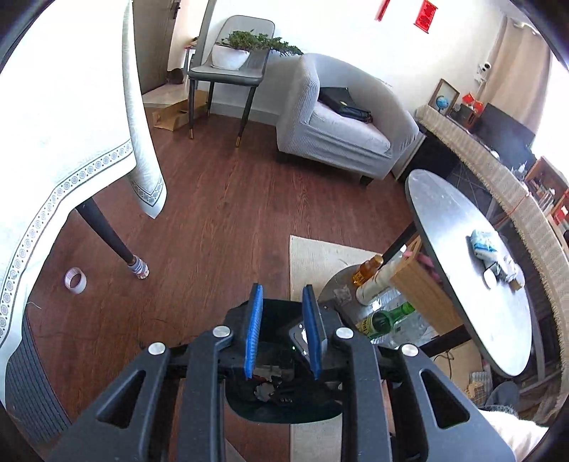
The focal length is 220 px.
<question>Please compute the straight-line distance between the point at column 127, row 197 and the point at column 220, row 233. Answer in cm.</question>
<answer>46.9</answer>
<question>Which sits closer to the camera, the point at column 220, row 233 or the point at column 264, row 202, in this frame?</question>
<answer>point at column 220, row 233</answer>
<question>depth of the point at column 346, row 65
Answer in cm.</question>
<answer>110.8</answer>
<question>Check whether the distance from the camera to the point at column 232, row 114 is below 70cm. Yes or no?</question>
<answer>No.</answer>
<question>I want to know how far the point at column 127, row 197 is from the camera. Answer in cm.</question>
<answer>76.1</answer>
